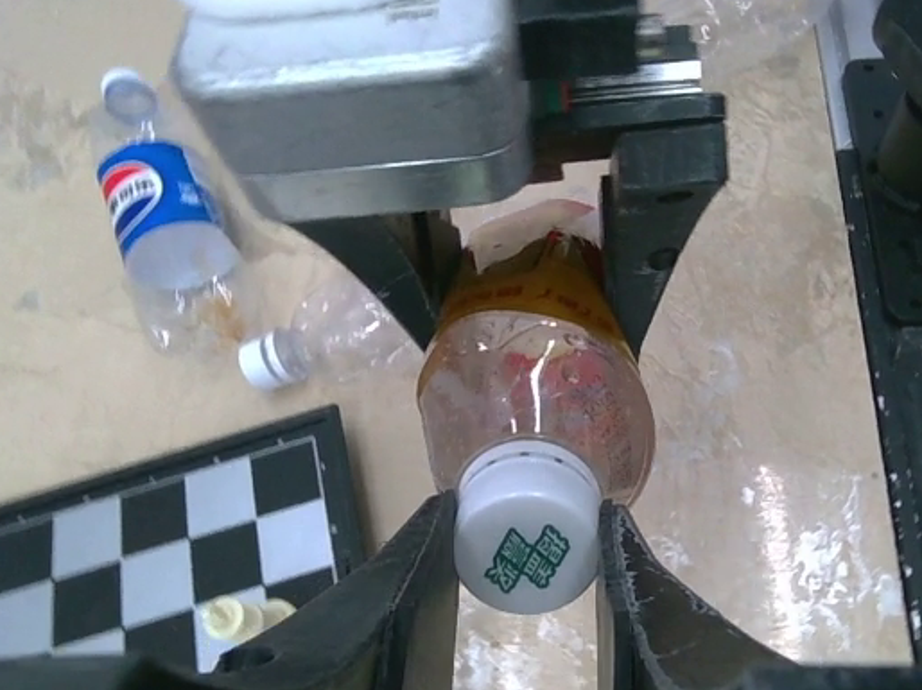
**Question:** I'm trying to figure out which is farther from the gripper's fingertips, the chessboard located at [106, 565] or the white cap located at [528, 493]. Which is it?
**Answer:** the chessboard

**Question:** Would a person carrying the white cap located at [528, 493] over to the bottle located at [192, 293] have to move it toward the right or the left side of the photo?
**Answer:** left

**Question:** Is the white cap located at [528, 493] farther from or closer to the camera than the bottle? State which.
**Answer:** closer

